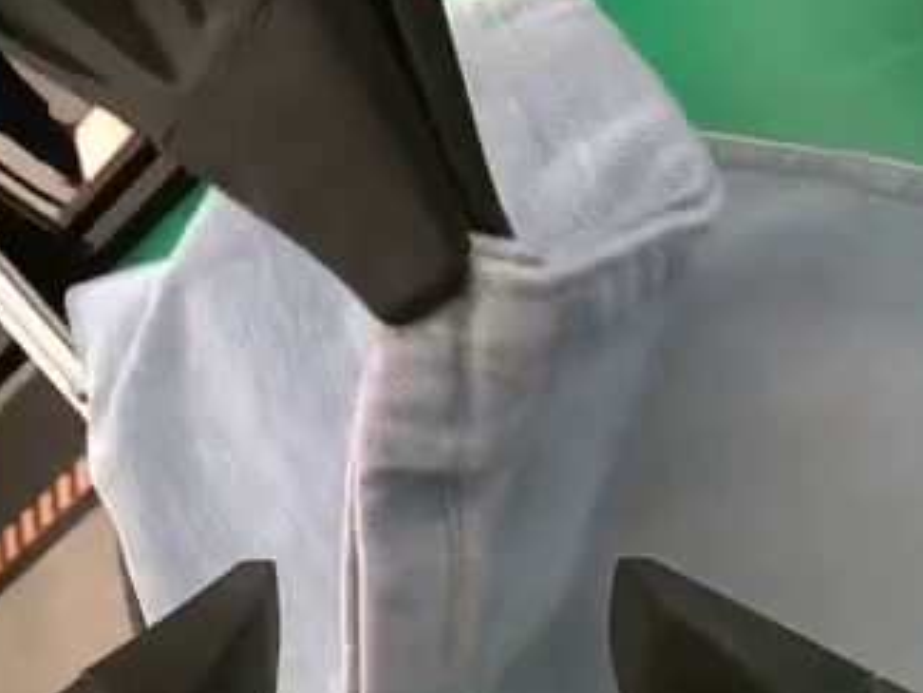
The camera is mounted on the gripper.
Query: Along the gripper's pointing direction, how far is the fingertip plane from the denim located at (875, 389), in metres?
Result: ~0.150 m
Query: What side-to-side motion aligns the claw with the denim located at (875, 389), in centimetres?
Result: right: 12.9 cm
